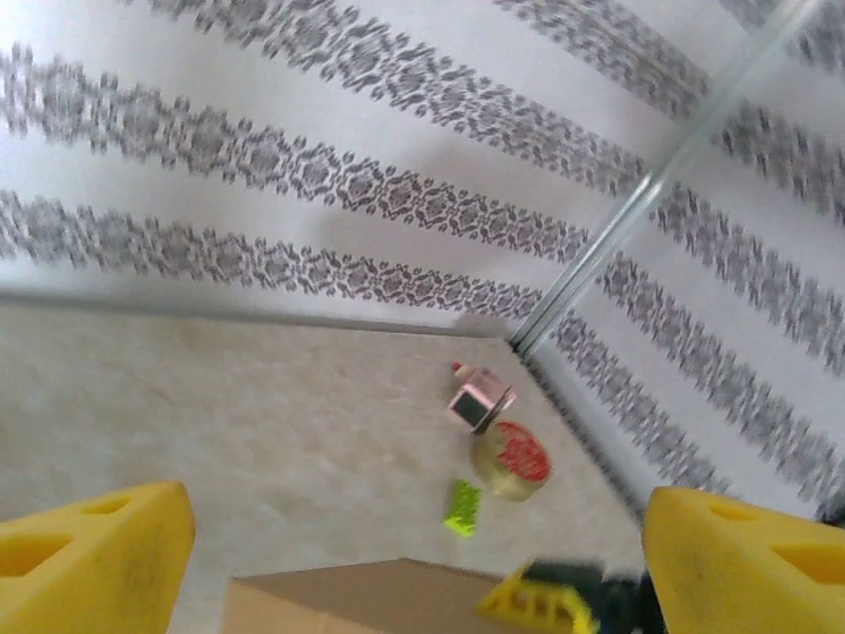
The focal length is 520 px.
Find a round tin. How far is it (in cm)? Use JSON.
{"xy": [511, 461], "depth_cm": 63.3}
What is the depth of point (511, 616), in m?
0.255
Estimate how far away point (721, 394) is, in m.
0.723
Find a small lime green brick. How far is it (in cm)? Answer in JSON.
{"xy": [462, 515], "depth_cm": 56.8}
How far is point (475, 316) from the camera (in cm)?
89.7
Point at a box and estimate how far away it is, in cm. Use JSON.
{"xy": [400, 595], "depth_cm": 28.2}
